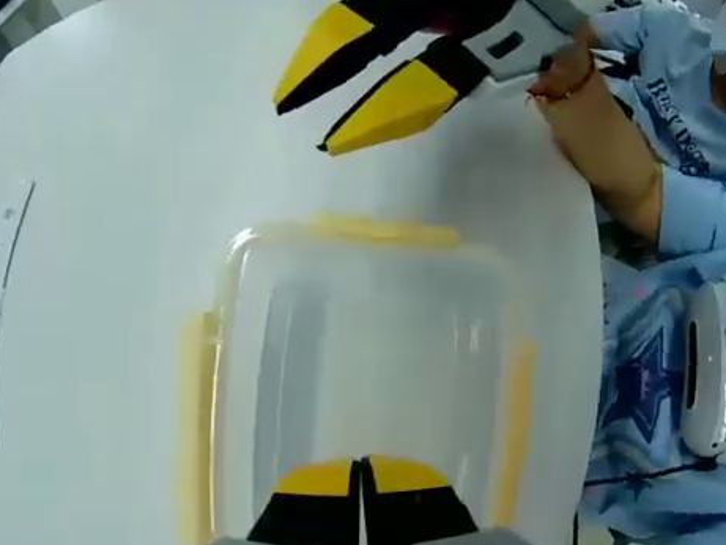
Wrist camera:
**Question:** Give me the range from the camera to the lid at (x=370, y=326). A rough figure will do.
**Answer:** 207 millimetres or so.

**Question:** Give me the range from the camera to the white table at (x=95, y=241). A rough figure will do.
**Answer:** 206 millimetres or so.

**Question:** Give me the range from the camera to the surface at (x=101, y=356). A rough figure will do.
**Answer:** 184 millimetres or so.

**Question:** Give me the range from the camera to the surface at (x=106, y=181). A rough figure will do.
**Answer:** 220 millimetres or so.

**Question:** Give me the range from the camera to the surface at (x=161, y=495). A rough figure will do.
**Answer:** 163 millimetres or so.

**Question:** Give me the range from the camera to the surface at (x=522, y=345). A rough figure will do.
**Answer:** 212 millimetres or so.

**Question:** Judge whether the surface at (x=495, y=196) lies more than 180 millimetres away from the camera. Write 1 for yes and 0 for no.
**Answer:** 1

